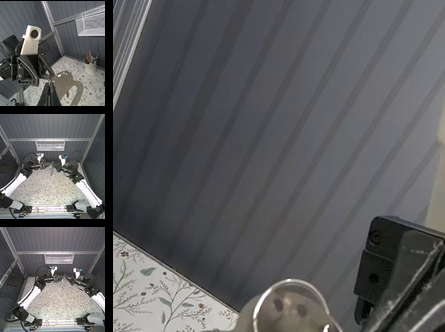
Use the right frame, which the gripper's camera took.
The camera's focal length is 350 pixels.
Report the point-to-point distance between the surface at (x=158, y=285) and the surface at (x=126, y=114). Measure in centimetres.
Around 32 cm.

Estimate depth: the surface at (x=172, y=127). Measure in centimetres.
75 cm, roughly.

how far away is the surface at (x=126, y=114) from the camera in this shot
Measure in centimetres.
77 cm or so.

Tell me if the surface at (x=279, y=107) is beyond 48 cm from the camera. Reply YES or NO.
YES

